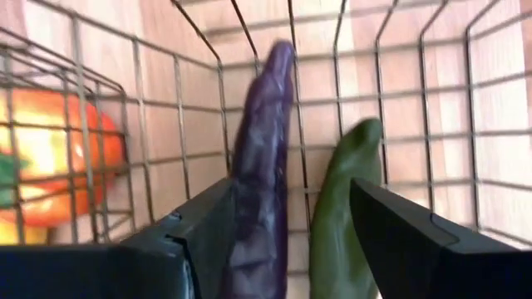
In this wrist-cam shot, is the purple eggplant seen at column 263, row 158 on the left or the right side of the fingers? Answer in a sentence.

To center on the purple eggplant seen at column 263, row 158, the arm must translate left.

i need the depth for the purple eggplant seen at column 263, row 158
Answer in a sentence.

The distance from the camera to the purple eggplant seen at column 263, row 158 is 14.5 centimetres.

